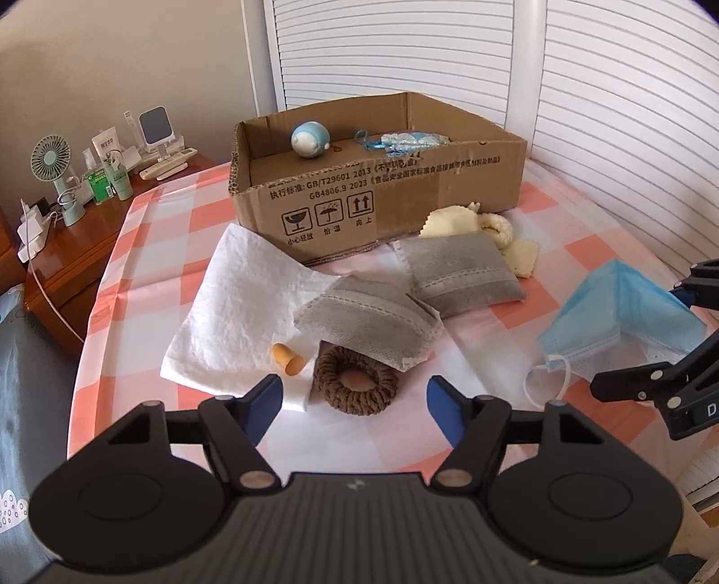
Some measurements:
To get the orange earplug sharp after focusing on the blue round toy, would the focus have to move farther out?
no
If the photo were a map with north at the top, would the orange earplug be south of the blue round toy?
yes
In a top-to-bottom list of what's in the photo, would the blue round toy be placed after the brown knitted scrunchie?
no
